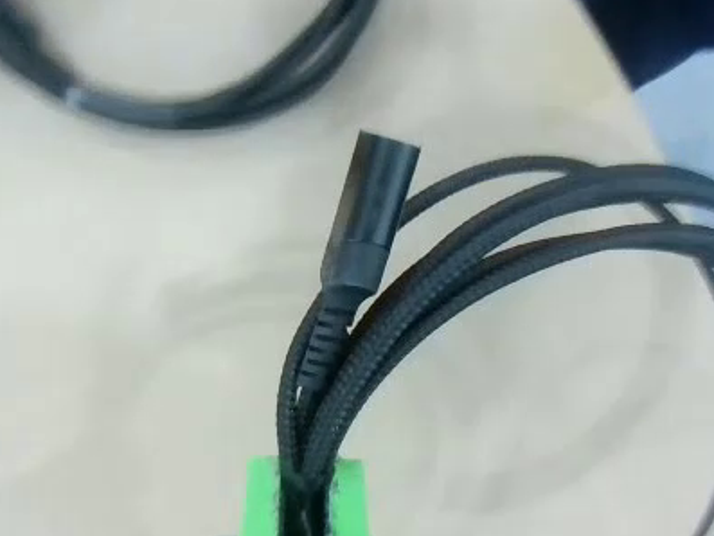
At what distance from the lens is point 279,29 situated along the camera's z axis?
0.759ft

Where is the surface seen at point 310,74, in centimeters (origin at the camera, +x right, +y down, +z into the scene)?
(-1.6, -6.7, 22.0)

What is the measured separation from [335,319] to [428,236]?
5.18 inches

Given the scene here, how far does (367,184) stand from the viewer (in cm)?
11.9

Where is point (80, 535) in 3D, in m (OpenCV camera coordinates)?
(-0.126, 0.118, 0.259)

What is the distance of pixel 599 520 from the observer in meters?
0.281

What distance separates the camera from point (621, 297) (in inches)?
10.30

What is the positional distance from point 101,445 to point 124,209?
99mm

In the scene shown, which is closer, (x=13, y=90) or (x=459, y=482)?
(x=13, y=90)

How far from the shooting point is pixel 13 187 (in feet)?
0.758

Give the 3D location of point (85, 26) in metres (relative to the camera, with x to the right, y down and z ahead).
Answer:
(-0.103, -0.094, 0.224)

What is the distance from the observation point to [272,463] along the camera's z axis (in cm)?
13.4

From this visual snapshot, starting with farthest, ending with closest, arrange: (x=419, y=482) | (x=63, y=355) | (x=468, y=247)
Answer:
(x=419, y=482)
(x=63, y=355)
(x=468, y=247)

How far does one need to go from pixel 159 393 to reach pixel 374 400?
8.7cm

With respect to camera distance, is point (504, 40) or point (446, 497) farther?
point (446, 497)

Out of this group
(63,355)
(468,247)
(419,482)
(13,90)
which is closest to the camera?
(468,247)

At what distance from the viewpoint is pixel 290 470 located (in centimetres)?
13.1

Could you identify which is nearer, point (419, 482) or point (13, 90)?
point (13, 90)

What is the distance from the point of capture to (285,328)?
25.1 centimetres

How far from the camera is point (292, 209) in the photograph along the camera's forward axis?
243mm

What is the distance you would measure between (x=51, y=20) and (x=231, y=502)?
0.691 feet

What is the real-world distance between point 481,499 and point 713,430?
0.122 metres

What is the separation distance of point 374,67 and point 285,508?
0.546 ft
